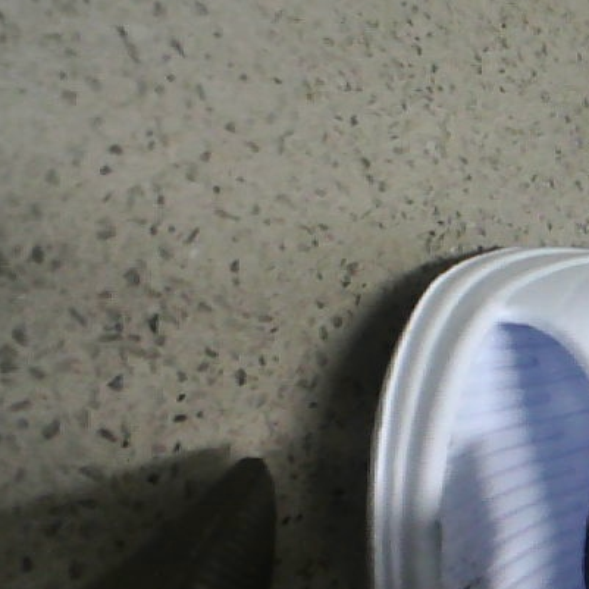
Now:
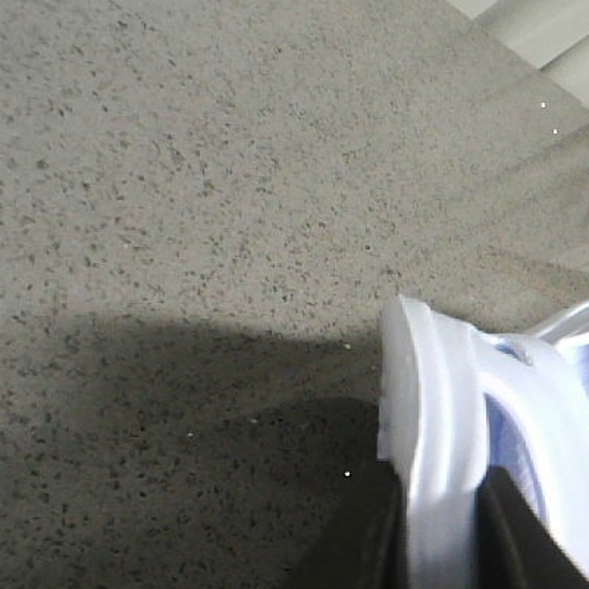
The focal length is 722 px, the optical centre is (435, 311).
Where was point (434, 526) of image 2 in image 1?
moved
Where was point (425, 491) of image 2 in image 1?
moved
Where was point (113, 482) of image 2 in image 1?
[477, 65]
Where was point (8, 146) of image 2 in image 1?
out of view
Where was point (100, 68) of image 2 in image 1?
out of view
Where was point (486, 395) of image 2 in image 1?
moved
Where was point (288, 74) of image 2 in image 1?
out of view
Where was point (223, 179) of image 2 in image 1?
out of view
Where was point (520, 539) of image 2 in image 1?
on the gripper
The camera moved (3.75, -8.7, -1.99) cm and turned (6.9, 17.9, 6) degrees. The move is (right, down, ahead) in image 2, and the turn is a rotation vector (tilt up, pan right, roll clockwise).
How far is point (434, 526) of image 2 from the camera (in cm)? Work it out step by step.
In image 1: it moved, so can't triangulate
Estimated depth: about 9.9 cm
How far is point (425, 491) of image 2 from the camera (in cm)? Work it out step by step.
In image 1: it moved, so can't triangulate
Estimated depth: about 10.2 cm
